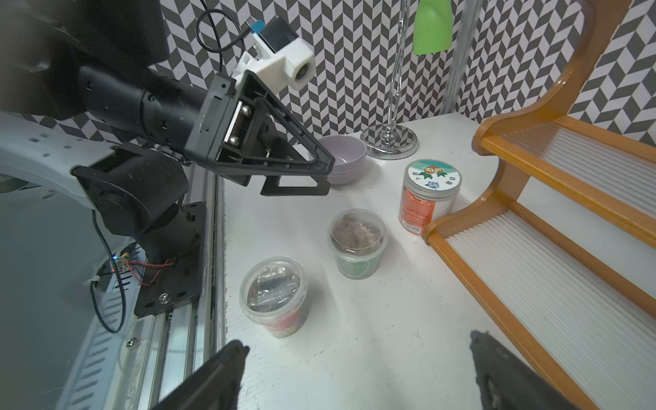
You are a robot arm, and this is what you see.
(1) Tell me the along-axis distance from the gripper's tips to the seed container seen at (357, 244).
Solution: 17.6 cm
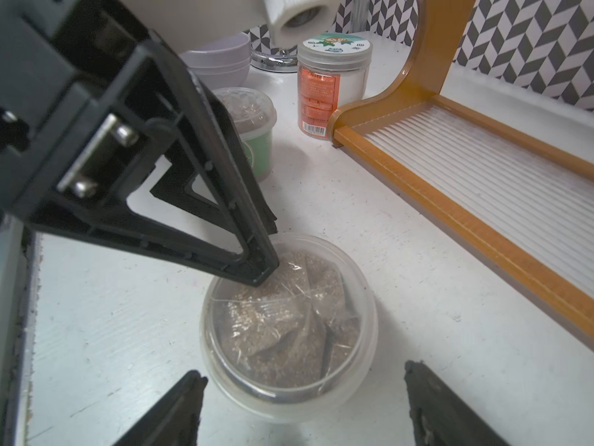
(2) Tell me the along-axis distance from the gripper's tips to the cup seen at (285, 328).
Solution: 1.8 cm
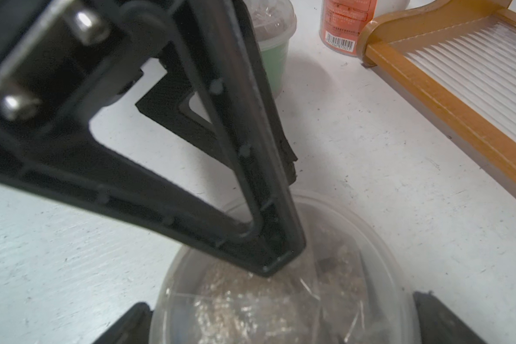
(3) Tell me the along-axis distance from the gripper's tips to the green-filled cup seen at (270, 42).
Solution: 14.5 cm
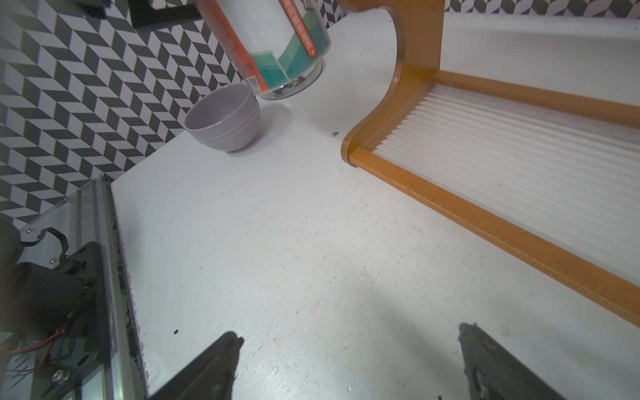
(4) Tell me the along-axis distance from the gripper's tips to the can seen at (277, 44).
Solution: 15.0 cm
